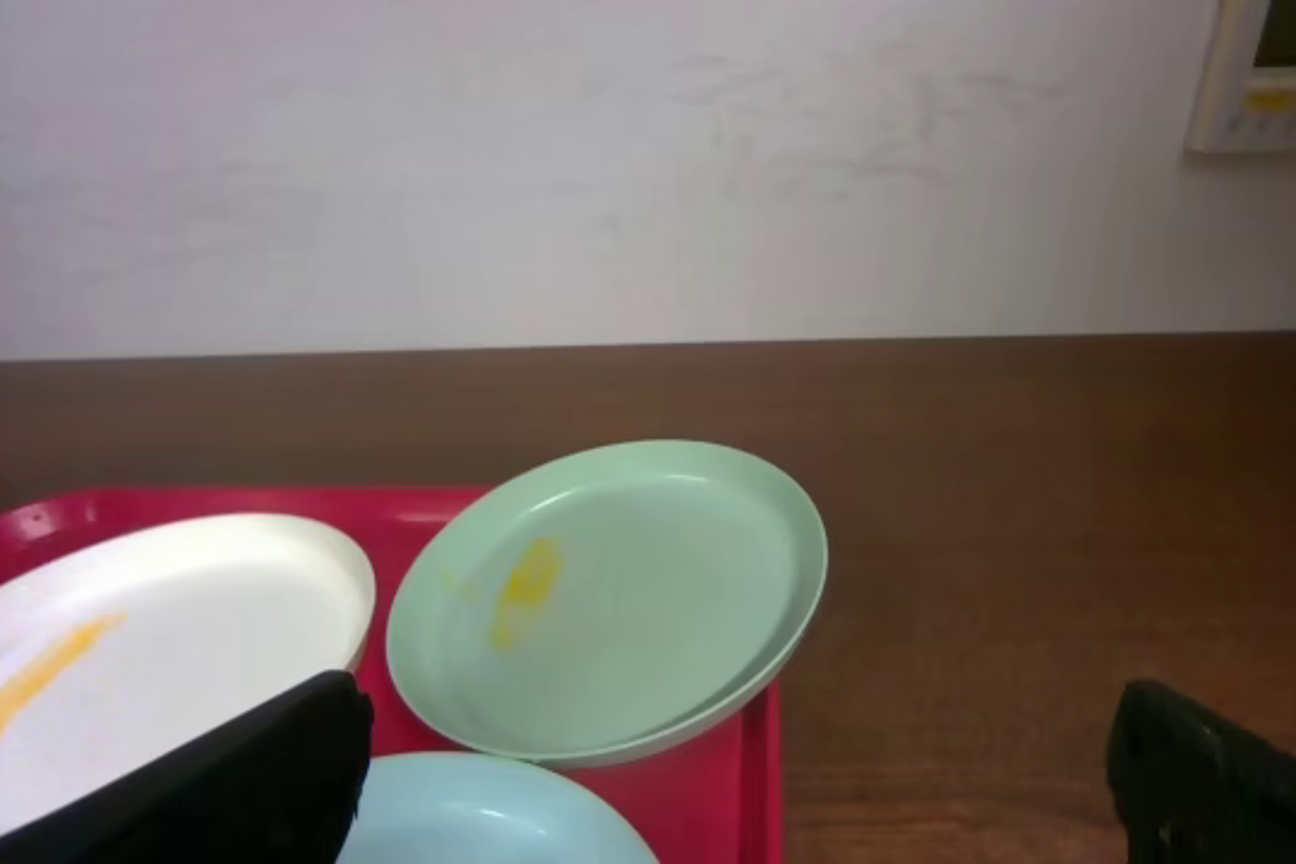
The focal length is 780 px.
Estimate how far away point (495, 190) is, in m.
0.57
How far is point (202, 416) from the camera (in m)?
0.54
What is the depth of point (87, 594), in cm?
35.6
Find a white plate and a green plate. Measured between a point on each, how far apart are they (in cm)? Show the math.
White plate: at (157, 632), depth ≈ 34.6 cm
Green plate: at (606, 601), depth ≈ 34.8 cm
Offset across the image ≈ 20.2 cm
Depth offset = 34.8 - 34.6 = 0.2 cm
Distance = √(offset across the image² + depth offset²) = √(20.2² + 0.2²) = 20.2 cm
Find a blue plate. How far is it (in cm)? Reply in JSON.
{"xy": [457, 807], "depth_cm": 25.8}
